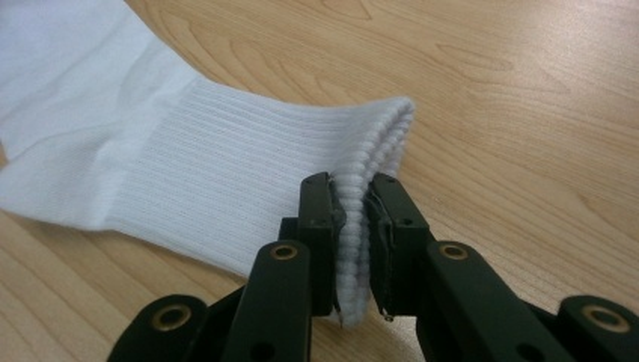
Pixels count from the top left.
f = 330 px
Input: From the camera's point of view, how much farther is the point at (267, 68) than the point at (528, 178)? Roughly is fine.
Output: 34 millimetres
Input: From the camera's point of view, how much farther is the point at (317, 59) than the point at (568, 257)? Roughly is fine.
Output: 48 millimetres
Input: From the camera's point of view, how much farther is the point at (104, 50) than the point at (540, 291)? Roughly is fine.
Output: 61 millimetres
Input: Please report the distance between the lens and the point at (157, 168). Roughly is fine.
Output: 124 millimetres
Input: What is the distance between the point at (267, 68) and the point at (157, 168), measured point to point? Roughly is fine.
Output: 71 millimetres
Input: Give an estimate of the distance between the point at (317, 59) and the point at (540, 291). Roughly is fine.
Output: 133 millimetres
